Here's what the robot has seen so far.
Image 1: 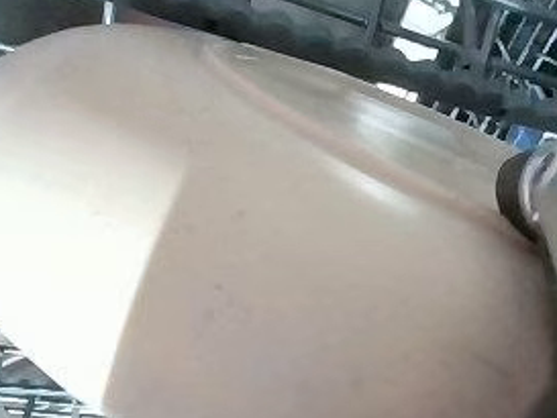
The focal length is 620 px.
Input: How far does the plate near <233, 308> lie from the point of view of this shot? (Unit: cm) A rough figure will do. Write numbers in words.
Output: Nine centimetres.
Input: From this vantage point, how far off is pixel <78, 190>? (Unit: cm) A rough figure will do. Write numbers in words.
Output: Ten centimetres.
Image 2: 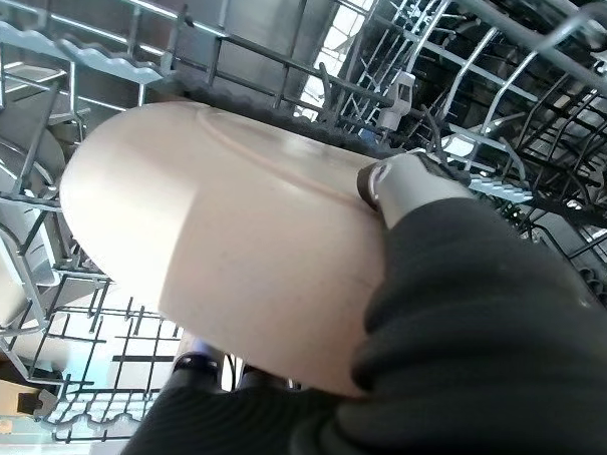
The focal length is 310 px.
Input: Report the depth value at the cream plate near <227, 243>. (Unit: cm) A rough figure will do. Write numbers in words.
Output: Eight centimetres.
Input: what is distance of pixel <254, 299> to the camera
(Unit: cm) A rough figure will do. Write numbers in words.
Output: Eight centimetres.
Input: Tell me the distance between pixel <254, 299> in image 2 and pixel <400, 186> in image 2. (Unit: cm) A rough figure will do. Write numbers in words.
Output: Five centimetres.
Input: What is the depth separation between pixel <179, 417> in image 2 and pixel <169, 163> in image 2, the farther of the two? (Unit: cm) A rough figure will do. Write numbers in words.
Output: Three centimetres.
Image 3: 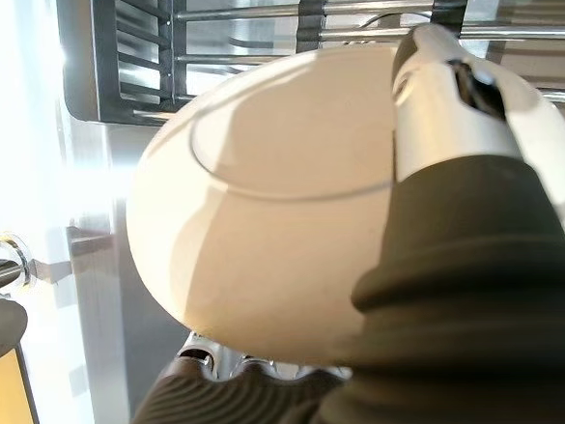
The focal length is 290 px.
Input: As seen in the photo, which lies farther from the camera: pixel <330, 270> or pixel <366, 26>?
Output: Pixel <366, 26>.
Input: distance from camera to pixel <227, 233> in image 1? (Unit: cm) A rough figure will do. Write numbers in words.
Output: Nine centimetres.
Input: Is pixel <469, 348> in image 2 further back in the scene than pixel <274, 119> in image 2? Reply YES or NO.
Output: NO.
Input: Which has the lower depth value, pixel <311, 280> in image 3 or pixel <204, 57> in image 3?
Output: Pixel <311, 280> in image 3.
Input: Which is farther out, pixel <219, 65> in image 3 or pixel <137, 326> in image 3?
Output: Pixel <137, 326> in image 3.
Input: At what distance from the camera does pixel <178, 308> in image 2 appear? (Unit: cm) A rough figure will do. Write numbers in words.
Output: Nine centimetres.
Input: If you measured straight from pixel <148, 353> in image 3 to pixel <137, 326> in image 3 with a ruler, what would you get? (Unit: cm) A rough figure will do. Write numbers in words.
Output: Four centimetres.
